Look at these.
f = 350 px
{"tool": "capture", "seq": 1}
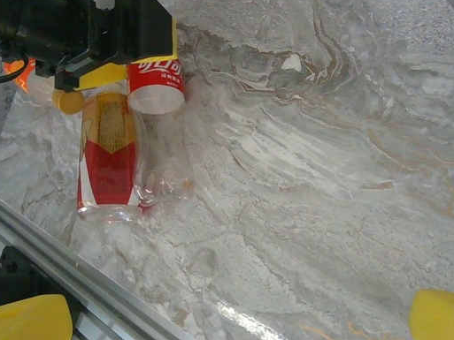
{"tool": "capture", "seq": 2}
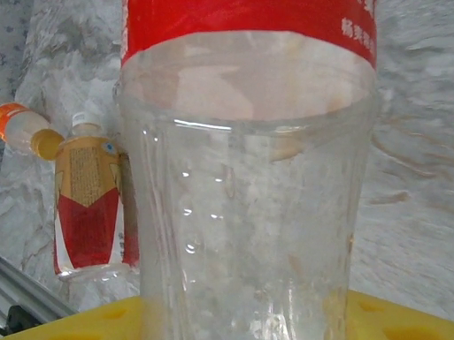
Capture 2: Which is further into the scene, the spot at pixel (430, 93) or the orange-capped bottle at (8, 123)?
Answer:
The orange-capped bottle at (8, 123)
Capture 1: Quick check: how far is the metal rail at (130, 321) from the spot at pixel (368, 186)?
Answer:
~29.6 centimetres
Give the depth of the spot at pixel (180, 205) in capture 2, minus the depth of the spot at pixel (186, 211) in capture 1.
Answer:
-30.7 centimetres
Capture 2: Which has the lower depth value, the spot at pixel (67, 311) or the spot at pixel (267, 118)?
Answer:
The spot at pixel (267, 118)
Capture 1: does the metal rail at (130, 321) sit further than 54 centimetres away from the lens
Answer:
No
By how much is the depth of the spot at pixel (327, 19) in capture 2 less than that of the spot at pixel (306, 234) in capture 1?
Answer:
23.2 centimetres
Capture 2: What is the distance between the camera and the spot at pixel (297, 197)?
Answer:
~6.9 centimetres
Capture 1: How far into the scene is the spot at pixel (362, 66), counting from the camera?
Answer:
~30.6 centimetres
